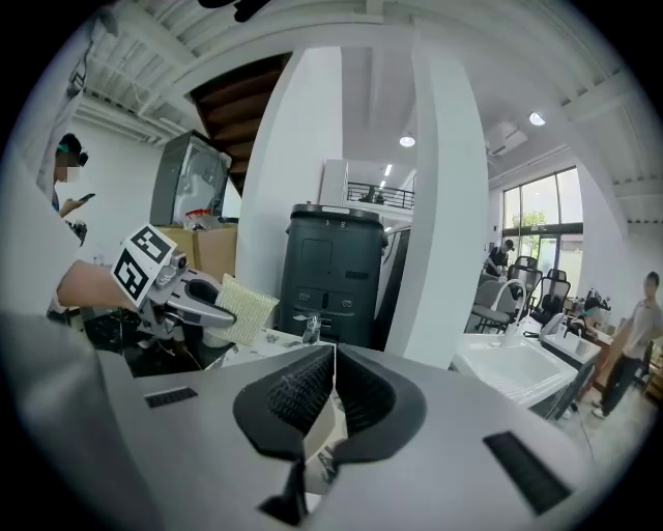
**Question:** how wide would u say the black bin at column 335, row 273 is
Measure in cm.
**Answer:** around 53.3 centimetres

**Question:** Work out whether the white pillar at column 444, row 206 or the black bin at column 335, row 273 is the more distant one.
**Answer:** the black bin

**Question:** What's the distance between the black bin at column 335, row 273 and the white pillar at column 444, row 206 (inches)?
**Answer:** around 22.5 inches

